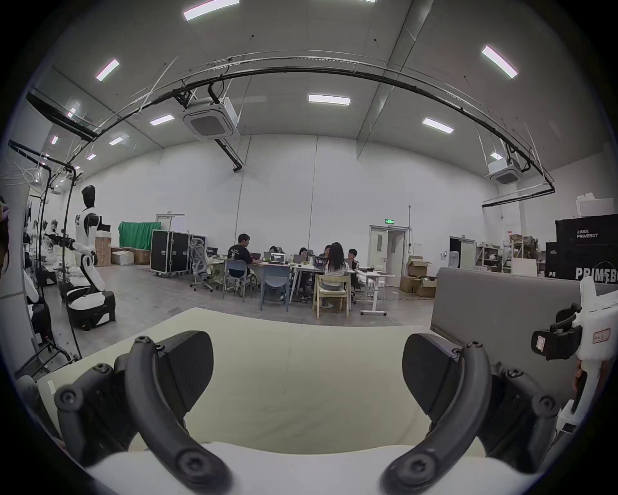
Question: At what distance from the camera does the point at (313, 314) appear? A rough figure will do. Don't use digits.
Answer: Three hundred four centimetres

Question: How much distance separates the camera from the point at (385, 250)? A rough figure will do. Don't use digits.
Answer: Six hundred fourteen centimetres

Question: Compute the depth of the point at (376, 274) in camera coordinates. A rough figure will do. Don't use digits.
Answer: Three hundred ten centimetres

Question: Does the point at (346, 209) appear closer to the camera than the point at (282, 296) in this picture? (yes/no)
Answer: No

